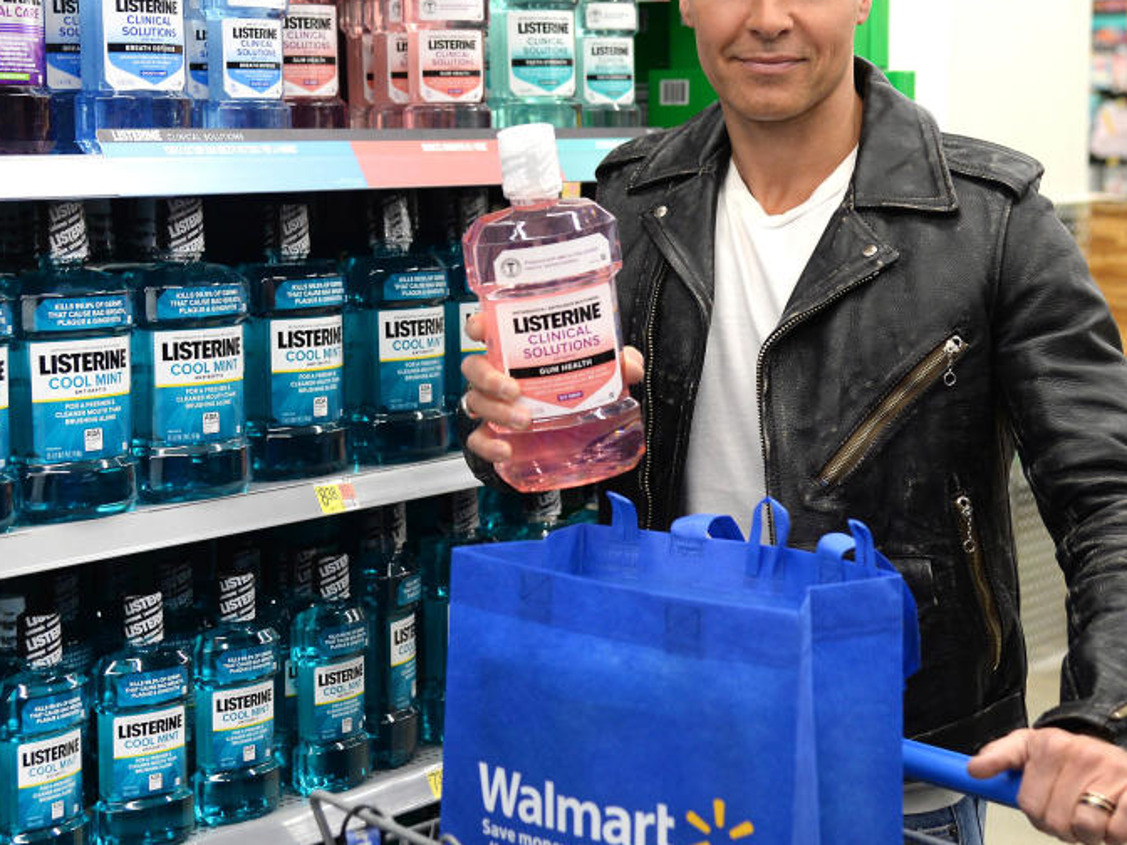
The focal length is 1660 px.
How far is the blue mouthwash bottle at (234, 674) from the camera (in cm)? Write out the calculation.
Edges: (240, 555), (240, 823)
True span ~ 37.4 cm
Span in pixels = 823 - 555 = 268 px
Distance = focal length * true span / span in pixels = 1660 * 37.4 / 268 = 231.7 cm
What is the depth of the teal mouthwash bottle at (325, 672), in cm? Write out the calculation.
Edges: (331, 552), (331, 793)
True span ~ 35.6 cm
Span in pixels = 793 - 552 = 241 px
Distance = focal length * true span / span in pixels = 1660 * 35.6 / 241 = 245.2 cm
